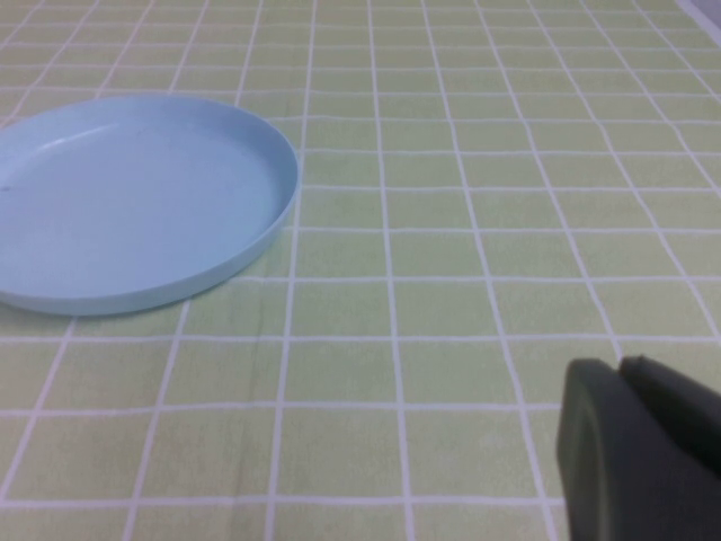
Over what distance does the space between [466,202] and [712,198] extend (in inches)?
5.86

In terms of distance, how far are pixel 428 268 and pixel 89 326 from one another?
0.17 m

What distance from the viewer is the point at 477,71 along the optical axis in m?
0.54

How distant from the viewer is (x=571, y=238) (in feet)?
1.26

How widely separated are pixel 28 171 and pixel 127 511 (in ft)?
0.84

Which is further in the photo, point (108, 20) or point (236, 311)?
point (108, 20)

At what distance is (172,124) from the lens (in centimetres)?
46.6

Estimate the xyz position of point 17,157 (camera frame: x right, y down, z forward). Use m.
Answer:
(-0.212, -0.080, 0.428)

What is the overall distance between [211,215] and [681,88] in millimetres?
374

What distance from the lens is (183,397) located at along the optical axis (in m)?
0.30

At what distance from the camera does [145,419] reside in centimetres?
28.8

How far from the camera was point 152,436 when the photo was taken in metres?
0.28

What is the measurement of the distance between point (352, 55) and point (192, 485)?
15.78 inches

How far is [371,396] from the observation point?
0.982 feet

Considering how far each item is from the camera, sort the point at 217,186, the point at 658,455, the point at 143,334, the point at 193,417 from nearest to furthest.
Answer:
the point at 658,455 → the point at 193,417 → the point at 143,334 → the point at 217,186

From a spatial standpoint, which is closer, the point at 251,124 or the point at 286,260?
the point at 286,260

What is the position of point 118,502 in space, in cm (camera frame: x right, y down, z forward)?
(-9.0, 8.2, 26.0)

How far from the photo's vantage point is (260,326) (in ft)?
1.08

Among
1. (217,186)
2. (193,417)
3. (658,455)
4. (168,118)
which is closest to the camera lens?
(658,455)

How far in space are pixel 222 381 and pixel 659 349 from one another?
20.3 cm

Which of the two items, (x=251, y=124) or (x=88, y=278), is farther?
(x=251, y=124)

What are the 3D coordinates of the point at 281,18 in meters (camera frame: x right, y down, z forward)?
(-0.069, -0.238, 0.614)

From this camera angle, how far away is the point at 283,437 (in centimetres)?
28.2
